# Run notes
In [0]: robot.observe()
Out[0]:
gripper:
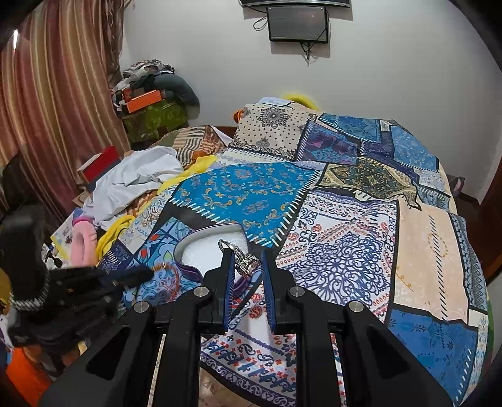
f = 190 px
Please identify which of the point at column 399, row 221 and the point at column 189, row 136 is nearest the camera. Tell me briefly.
The point at column 399, row 221.

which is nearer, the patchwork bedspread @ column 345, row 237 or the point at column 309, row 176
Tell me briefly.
The patchwork bedspread @ column 345, row 237, it seems.

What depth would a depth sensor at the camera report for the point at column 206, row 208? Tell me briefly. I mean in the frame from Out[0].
Roughly 0.321 meters from the viewpoint.

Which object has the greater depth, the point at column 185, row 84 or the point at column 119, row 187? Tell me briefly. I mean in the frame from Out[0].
Looks like the point at column 185, row 84.

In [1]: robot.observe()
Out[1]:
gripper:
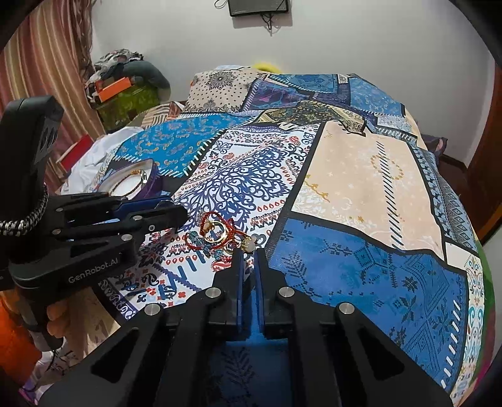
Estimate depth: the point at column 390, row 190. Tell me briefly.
Somewhere near 0.180 meters.

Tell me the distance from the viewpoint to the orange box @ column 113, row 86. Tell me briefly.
Close to 1.027 meters.

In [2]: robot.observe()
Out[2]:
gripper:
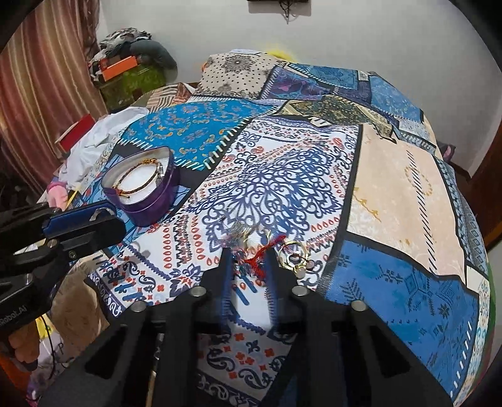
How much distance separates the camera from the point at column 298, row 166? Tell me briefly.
Somewhere near 0.165 meters.

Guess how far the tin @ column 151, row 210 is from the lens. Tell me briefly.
Depth: 0.182 meters.

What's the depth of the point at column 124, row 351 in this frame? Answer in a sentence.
It's about 0.041 meters away.

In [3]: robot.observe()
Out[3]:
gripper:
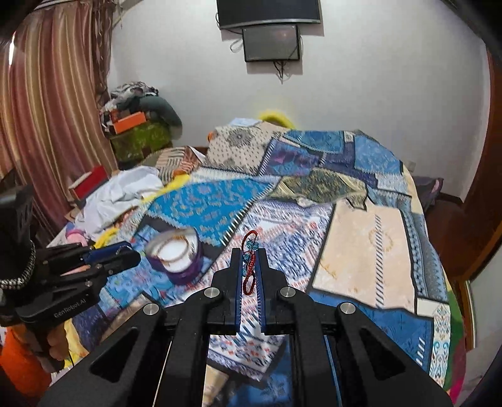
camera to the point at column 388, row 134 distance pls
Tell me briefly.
About 1.137 meters from the camera.

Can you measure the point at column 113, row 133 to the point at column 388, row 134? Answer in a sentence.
That's roughly 2.310 meters.

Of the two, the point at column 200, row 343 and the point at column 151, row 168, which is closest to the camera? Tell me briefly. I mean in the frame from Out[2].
The point at column 200, row 343, it seems.

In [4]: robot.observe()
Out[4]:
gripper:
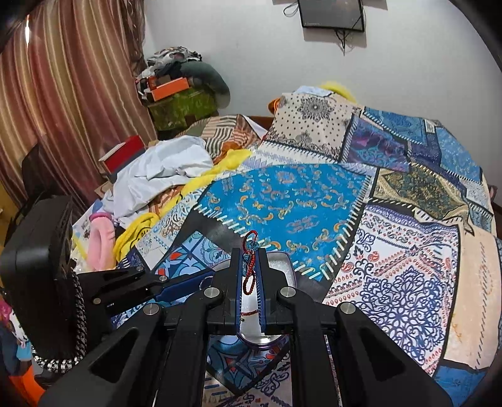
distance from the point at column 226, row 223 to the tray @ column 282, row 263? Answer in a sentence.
The distance is about 0.099 meters.

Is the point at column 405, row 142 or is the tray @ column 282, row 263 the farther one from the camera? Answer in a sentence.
I'd go with the point at column 405, row 142.

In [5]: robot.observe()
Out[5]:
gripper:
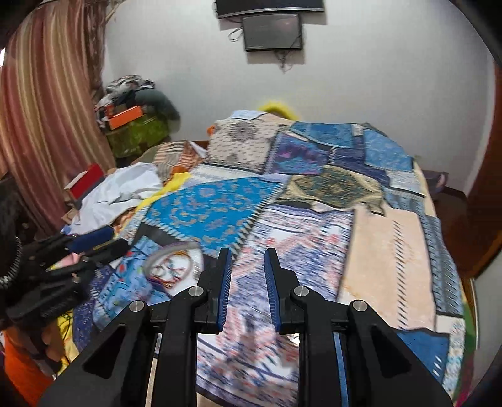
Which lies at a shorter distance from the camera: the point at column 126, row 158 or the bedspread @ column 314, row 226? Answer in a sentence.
It's the bedspread @ column 314, row 226.

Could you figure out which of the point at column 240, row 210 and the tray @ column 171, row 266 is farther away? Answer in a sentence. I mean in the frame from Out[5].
My answer is the point at column 240, row 210.

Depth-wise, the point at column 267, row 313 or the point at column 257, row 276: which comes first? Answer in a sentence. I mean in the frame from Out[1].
The point at column 267, row 313 is closest.

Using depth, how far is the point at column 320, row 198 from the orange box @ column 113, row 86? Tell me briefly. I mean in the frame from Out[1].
1.672 meters

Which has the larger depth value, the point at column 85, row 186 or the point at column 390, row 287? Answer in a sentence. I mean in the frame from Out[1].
The point at column 85, row 186 is deeper.

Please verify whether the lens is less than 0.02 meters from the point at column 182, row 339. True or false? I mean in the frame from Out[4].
False.

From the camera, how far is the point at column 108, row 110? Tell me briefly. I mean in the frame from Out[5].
Close to 1.205 meters.

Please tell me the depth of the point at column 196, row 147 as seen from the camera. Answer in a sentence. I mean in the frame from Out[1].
The point at column 196, row 147 sits about 0.304 meters away.

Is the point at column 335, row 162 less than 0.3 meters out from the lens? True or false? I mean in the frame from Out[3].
False.

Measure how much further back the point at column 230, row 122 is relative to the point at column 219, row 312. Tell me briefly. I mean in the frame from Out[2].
About 0.226 meters further away.

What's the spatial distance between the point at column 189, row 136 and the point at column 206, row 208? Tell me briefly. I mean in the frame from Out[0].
roughly 0.862 meters

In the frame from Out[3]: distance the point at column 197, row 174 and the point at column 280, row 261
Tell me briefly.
Estimated: 0.530 meters.

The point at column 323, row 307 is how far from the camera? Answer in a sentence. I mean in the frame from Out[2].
It's 0.065 meters away.

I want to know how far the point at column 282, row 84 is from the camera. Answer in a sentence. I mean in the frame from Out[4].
It's 1.228 meters away.

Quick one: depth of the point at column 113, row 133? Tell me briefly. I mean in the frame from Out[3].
About 1.347 meters.

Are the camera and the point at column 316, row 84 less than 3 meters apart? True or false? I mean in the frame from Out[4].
True.

